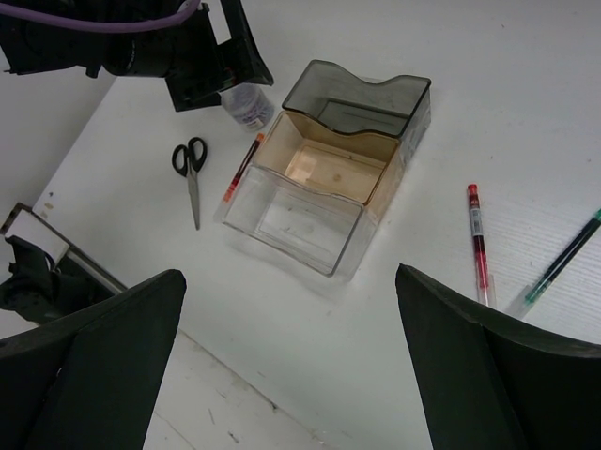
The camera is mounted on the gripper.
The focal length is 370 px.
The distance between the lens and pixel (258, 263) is 47.2cm.
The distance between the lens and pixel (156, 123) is 65.0cm.
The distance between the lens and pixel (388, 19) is 52.1cm.
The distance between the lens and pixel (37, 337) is 8.1cm.
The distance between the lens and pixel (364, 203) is 37.1cm.
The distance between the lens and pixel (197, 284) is 49.8cm.
